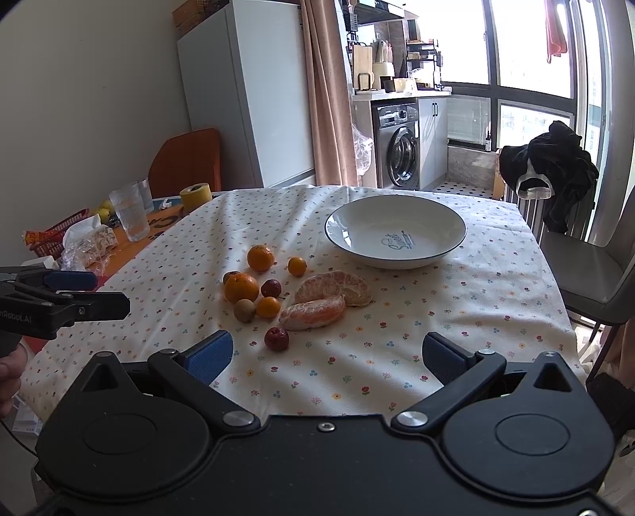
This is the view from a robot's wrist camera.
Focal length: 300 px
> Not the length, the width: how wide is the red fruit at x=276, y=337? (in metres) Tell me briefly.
In reality, the red fruit at x=276, y=337 is 0.025 meters wide.
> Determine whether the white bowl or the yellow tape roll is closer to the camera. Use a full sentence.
When the white bowl and the yellow tape roll are compared by distance to the camera, the closer is the white bowl.
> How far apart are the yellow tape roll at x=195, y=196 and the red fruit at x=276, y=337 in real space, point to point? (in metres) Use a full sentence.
The distance of the yellow tape roll at x=195, y=196 from the red fruit at x=276, y=337 is about 0.526 meters.
